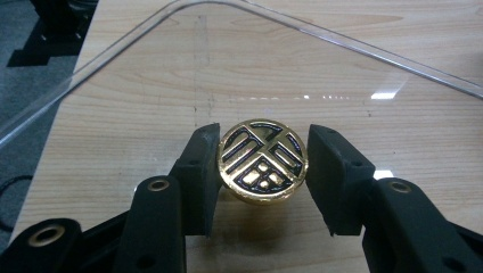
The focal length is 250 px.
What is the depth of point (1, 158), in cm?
78.1
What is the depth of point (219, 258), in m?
0.101
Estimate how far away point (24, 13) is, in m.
1.163
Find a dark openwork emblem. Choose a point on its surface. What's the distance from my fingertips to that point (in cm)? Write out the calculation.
Where the fingertips would meet: at (262, 153), depth ≈ 11.4 cm
Dark openwork emblem: at (262, 152), depth ≈ 8.8 cm
Ahead = object depth − fingertip depth = 8.8 − 11.4 = -2.6 cm
Right of the fingertips ≈ -0.2 cm
Down from the fingertips ≈ -0.2 cm
Straight-line distance = √(ahead² + right² + down²) = √((-2.6)² + (-0.2)² + (-0.2)²) = 2.6 cm
